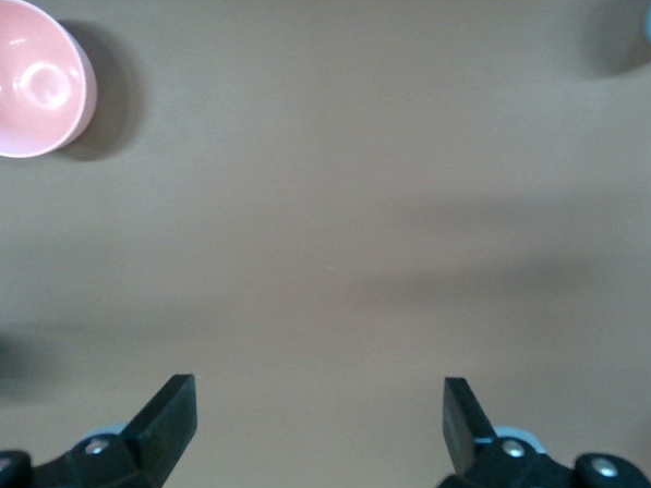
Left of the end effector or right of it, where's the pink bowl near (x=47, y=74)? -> left
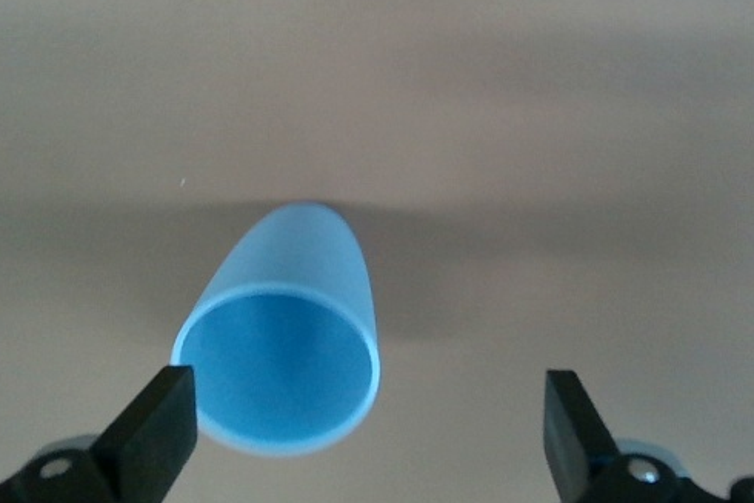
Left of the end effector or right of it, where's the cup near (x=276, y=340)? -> left
